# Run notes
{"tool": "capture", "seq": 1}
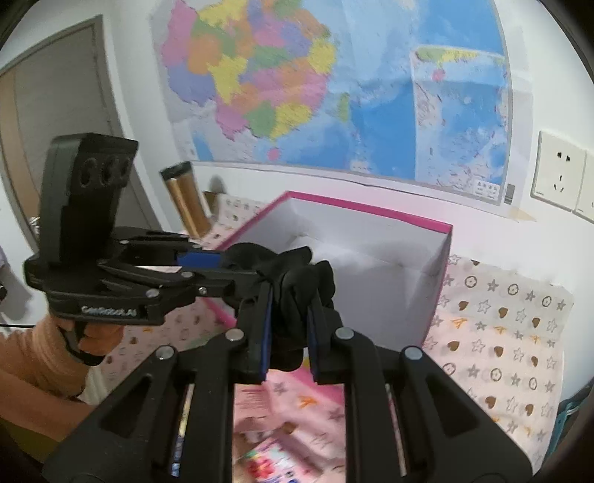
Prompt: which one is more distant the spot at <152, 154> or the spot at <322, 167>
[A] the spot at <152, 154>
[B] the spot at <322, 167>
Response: A

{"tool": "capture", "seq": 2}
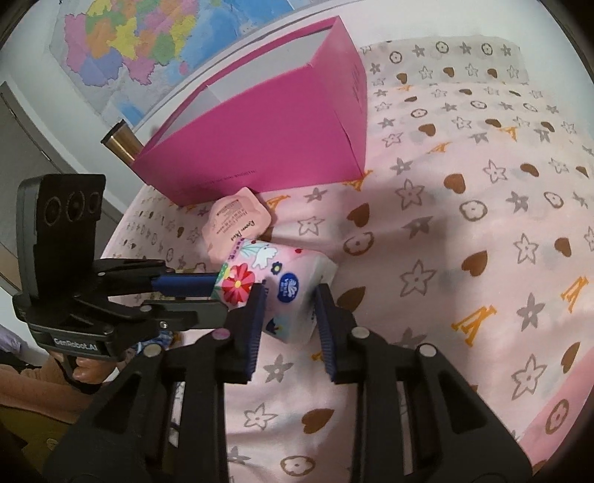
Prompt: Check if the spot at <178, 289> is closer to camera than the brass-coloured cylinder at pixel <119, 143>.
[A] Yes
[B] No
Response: A

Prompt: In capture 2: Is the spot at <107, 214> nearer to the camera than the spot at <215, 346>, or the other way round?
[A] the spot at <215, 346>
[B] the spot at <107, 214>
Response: A

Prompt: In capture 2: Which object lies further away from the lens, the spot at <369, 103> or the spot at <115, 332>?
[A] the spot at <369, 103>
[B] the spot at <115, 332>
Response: A

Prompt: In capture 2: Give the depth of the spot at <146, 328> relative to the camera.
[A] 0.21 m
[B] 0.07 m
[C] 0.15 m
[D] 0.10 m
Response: D

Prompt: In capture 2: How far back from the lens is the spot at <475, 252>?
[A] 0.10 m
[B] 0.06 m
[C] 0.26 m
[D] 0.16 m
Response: A

